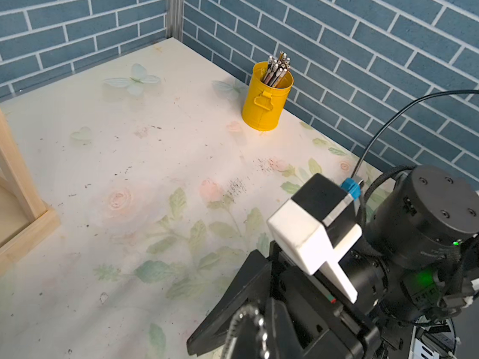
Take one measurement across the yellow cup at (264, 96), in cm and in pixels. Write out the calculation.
Actual size ≈ 8.2 cm
Edge pixels: (248, 90), (284, 104)
Apparent size = √((284 - 248)² + (104 - 90)²) = 39 px
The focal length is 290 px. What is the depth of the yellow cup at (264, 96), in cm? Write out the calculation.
Depth = focal length · actual size / apparent size = 290 · 8.2 / 39 = 61.0 cm
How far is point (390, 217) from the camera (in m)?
0.230
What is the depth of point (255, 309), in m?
0.090
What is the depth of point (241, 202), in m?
0.527
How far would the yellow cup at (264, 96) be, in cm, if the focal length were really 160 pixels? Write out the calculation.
Depth = focal length · actual size / apparent size = 160 · 8.2 / 39 = 33.6 cm
